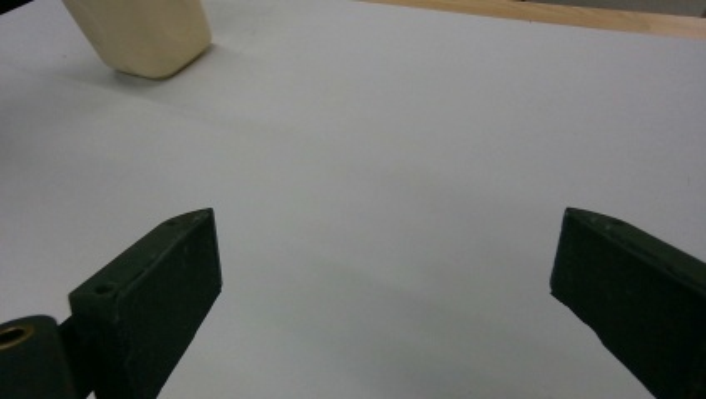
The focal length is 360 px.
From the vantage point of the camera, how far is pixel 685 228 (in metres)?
0.177

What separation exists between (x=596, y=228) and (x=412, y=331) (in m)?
0.096

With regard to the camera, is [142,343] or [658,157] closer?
[142,343]

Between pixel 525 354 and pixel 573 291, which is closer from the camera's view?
pixel 573 291

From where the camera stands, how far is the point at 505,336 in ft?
0.496

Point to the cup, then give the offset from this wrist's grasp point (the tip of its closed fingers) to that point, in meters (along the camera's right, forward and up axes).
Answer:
(142, 29), offset (-0.171, 0.165, 0.138)

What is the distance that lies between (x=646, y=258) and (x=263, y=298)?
147mm

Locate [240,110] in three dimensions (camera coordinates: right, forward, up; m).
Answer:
(-0.085, 0.276, 0.068)

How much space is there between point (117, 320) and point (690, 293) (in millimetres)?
95

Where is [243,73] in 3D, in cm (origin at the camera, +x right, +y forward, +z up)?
(-9.3, 31.1, 10.8)

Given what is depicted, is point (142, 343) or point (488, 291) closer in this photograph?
point (142, 343)

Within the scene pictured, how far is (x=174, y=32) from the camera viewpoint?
0.981ft

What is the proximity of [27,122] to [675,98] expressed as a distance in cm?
48.2

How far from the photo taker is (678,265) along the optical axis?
0.065 meters

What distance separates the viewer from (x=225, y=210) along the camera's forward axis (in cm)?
21.1

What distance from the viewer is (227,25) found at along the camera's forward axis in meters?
0.378

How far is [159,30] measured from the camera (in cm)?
28.7

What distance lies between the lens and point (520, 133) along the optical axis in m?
0.232
